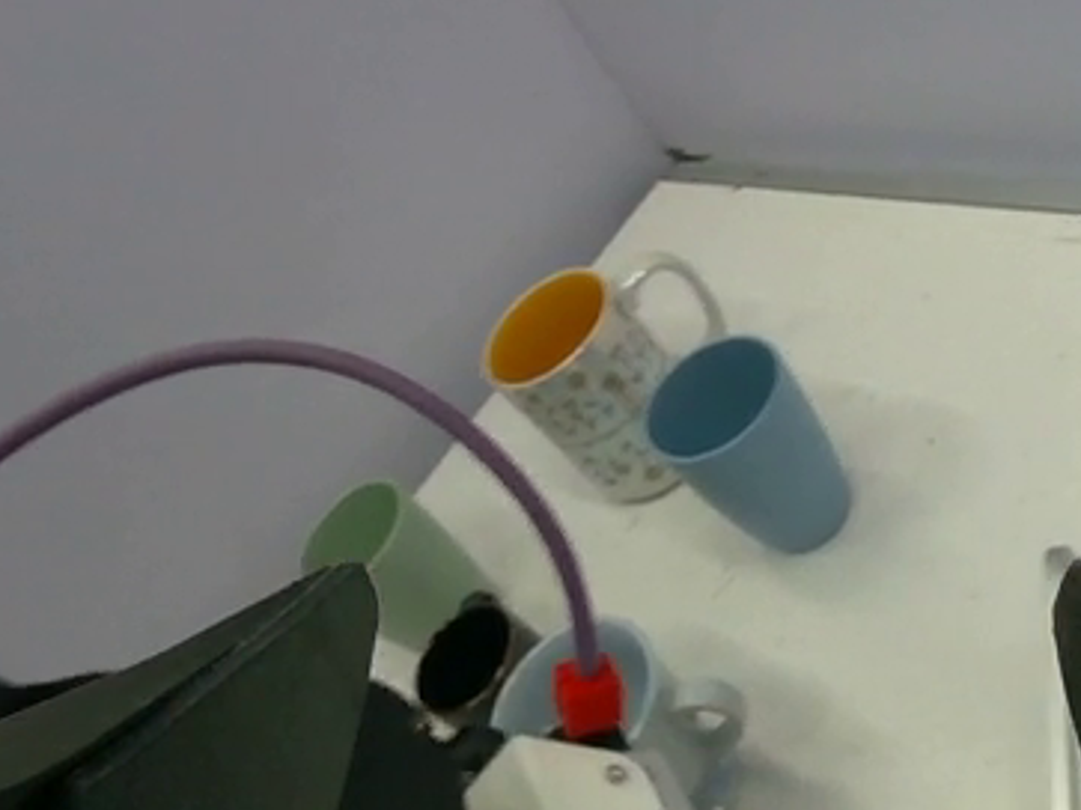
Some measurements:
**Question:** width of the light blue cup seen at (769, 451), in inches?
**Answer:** 2.6

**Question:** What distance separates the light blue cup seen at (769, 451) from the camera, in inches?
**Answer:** 21.7

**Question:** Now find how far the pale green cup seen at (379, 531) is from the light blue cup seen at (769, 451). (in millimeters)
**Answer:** 257

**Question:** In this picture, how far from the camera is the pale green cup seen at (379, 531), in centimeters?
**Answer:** 67.6

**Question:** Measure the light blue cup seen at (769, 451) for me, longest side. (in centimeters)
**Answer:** 11.8

